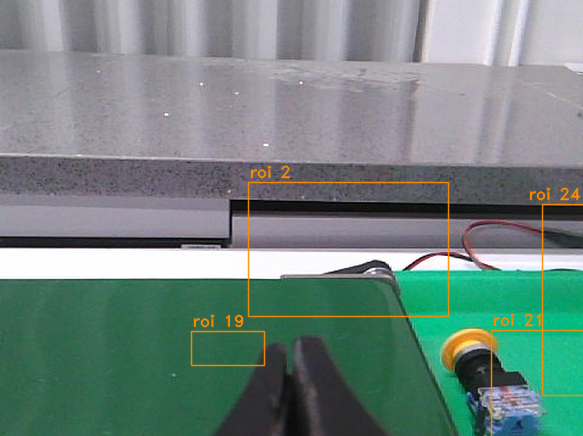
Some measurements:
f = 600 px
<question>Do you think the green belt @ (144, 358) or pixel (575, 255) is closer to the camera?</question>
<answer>The green belt @ (144, 358)</answer>
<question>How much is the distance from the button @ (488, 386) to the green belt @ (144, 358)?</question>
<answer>Roughly 19.8cm</answer>
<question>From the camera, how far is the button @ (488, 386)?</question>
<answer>Roughly 35.4cm</answer>
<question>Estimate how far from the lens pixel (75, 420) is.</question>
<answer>Roughly 27.0cm</answer>
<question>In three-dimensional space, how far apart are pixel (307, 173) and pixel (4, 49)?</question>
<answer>Roughly 72.4cm</answer>
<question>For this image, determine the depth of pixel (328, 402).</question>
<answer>Roughly 8.7cm</answer>
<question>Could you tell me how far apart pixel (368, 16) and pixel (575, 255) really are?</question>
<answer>Roughly 61.8cm</answer>
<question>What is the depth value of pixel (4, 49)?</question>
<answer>Roughly 101.4cm</answer>
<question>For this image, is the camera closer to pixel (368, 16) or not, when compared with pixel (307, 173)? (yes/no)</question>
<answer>No</answer>
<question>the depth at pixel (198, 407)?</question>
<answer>Roughly 28.1cm</answer>
